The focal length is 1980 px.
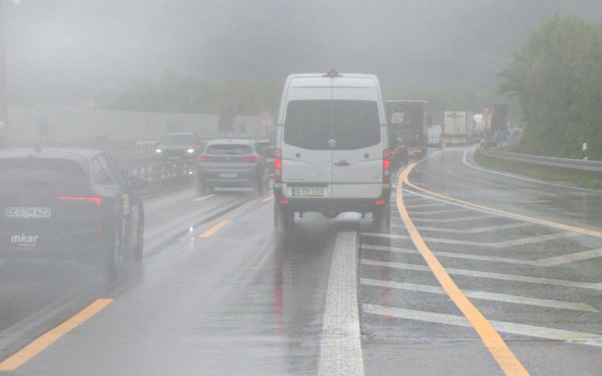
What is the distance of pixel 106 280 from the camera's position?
20.9m

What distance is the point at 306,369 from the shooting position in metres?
32.1

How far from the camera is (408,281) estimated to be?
3206cm

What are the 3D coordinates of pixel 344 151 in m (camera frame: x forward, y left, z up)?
(32.20, -0.72, 0.59)

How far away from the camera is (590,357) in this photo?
1416 cm

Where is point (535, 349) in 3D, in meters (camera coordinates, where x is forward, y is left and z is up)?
(14.42, -1.71, -1.17)

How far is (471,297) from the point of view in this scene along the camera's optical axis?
63.2 feet

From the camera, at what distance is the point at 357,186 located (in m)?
32.4

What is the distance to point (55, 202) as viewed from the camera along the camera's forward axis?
20822mm

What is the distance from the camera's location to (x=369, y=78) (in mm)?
32300

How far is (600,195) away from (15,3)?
2469 cm

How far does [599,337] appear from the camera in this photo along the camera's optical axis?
15499 millimetres

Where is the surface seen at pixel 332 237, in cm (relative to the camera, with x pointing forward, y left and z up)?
(3242, -51, -80)
